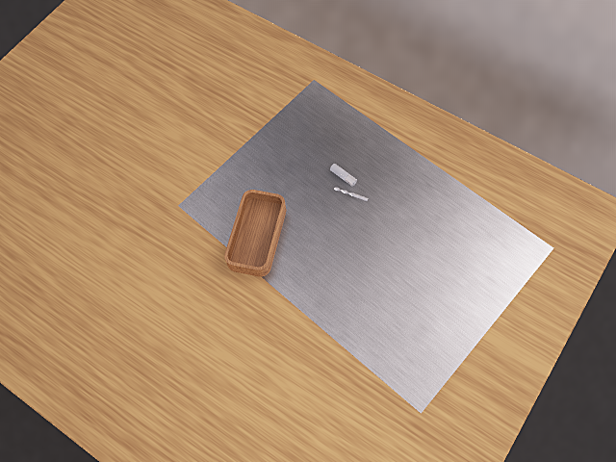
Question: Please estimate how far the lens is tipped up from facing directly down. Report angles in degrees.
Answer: 25

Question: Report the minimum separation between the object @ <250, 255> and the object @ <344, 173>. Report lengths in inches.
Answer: 4.0

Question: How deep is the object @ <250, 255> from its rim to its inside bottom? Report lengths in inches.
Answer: 1.0

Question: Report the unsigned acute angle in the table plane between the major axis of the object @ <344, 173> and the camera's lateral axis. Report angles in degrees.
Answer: 42

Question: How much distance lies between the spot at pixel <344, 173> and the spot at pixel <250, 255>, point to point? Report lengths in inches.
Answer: 8.4

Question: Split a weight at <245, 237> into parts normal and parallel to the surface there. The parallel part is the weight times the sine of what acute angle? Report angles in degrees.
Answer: 0

